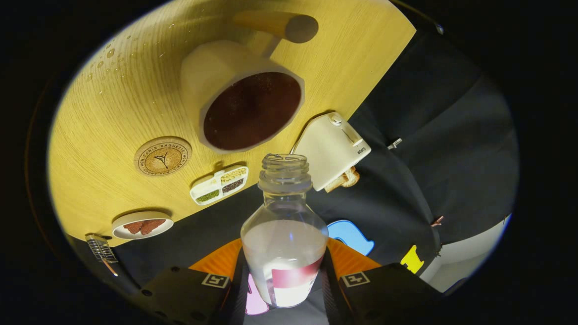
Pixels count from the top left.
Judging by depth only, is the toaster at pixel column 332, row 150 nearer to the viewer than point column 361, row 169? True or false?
true
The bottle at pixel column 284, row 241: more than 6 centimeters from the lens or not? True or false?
true
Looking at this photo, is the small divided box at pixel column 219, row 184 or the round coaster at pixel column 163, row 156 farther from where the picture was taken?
the small divided box
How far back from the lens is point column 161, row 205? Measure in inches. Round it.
11 inches
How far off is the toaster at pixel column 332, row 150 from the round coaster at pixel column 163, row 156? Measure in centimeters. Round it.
35 centimeters
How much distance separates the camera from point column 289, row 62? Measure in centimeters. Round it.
20 centimeters
